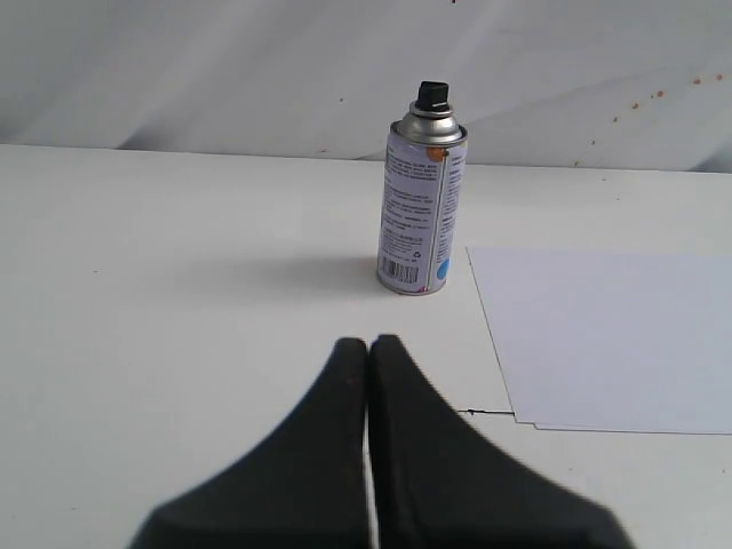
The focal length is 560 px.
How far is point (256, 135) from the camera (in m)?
0.68
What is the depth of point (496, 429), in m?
0.34
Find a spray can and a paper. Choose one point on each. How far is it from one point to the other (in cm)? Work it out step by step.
Spray can: at (420, 205), depth ≈ 41.8 cm
Paper: at (606, 336), depth ≈ 42.7 cm
Difference across the image ≈ 17.2 cm
Depth difference = 42.7 - 41.8 = 0.9 cm
Straight-line distance = √(difference across the image² + depth difference²) = √(17.2² + 0.9²) = 17.2 cm
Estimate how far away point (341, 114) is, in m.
0.66
